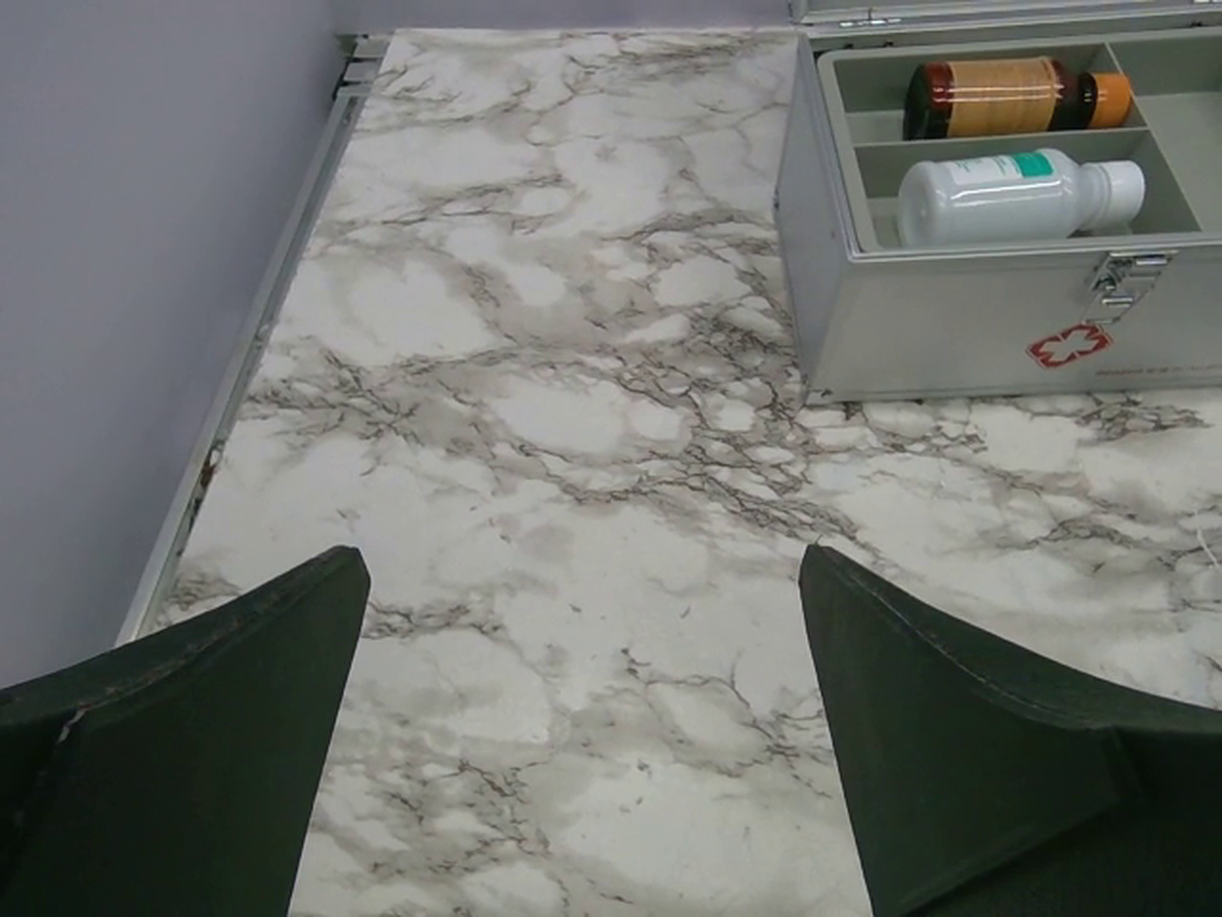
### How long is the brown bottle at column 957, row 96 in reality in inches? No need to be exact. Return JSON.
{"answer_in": 4}

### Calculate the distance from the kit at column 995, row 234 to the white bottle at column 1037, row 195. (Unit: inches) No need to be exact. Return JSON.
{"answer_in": 1}

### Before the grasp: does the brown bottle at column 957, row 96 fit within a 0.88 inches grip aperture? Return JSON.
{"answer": false}

